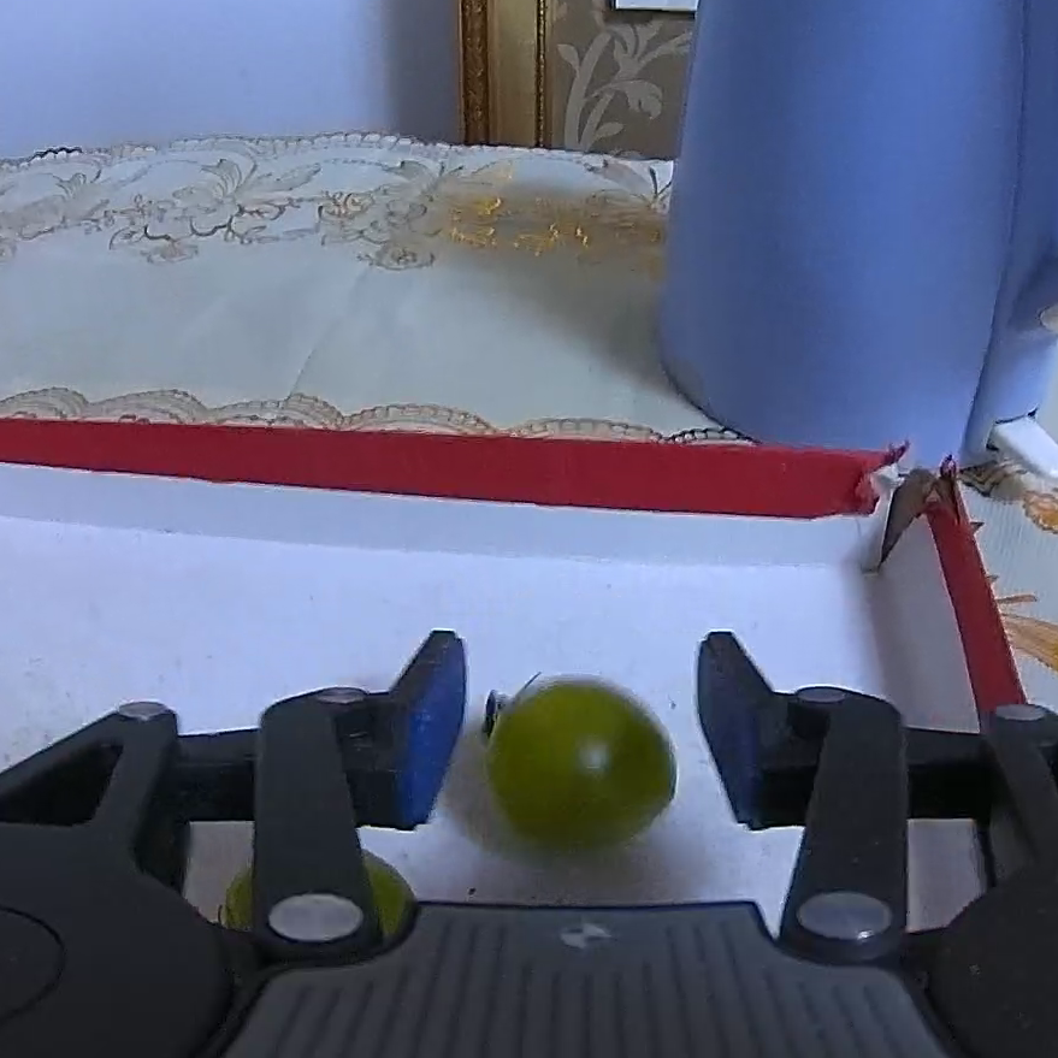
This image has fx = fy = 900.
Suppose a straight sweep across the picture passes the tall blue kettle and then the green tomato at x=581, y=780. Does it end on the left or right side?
left
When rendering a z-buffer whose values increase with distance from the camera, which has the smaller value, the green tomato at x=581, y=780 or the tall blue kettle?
the green tomato
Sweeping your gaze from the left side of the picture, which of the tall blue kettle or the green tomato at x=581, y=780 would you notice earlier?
the green tomato
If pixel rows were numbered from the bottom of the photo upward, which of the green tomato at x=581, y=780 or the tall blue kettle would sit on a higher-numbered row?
the tall blue kettle
